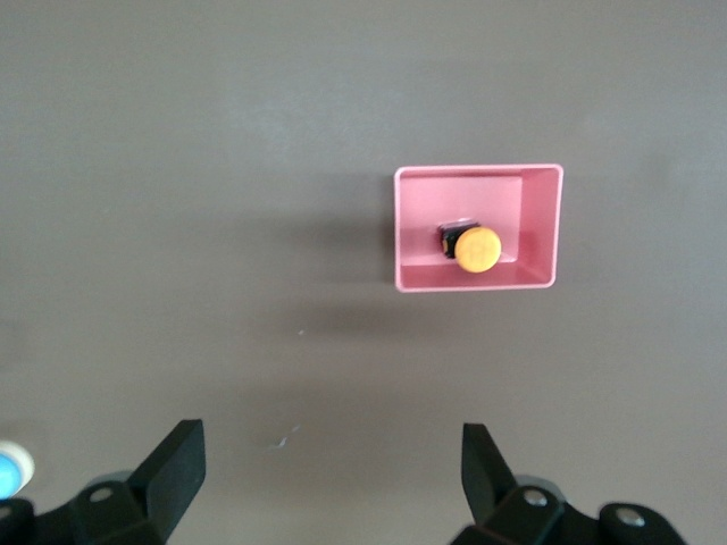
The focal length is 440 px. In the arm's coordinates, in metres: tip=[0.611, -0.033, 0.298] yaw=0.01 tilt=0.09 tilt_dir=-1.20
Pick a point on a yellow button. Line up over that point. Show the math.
Yellow button: pixel (478, 249)
Going straight down, the gripper lands at: (344, 275)
Gap right in the image: about 0.116 m
Gap up in the image: about 0.038 m
Image right, in the arm's axes = (cos(yaw), sin(yaw)) = (cos(0.01), sin(0.01)) = (1.000, 0.010)
Image up, in the arm's axes = (-sin(yaw), cos(yaw)) = (-0.010, 1.000)
Move = gap right * image right + gap up * image up = 0.116 * (1.000, 0.010) + 0.038 * (-0.010, 1.000) = (0.116, 0.039) m
Target = tip + move = (0.611, -0.033) + (0.116, 0.039) = (0.727, 0.006) m
Length of the move = sqrt(0.116^2 + 0.039^2) = 0.122 m
Already lined up (within 0.02 m)? 0.122 >= 0.02, so no
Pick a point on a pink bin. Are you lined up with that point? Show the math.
Pink bin: pixel (514, 199)
Going straight down, the gripper lands at: (344, 275)
Gap right in the image: about 0.175 m
Gap up in the image: about 0.076 m
Image right, in the arm's axes = (cos(yaw), sin(yaw)) = (cos(0.01), sin(0.01)) = (1.000, 0.010)
Image up, in the arm's axes = (-sin(yaw), cos(yaw)) = (-0.010, 1.000)
Move = gap right * image right + gap up * image up = 0.175 * (1.000, 0.010) + 0.076 * (-0.010, 1.000) = (0.174, 0.078) m
Target = tip + move = (0.611, -0.033) + (0.174, 0.078) = (0.785, 0.045) m
Length of the move = sqrt(0.174^2 + 0.078^2) = 0.191 m
Lined up (within 0.02 m)? 0.191 >= 0.02, so no
